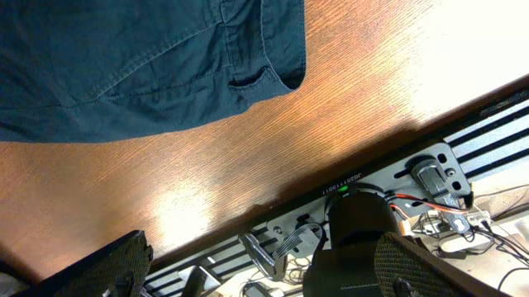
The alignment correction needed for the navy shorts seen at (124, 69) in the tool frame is 13.9 cm left and 3.1 cm up.
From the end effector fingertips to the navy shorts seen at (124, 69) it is 24.8 cm.
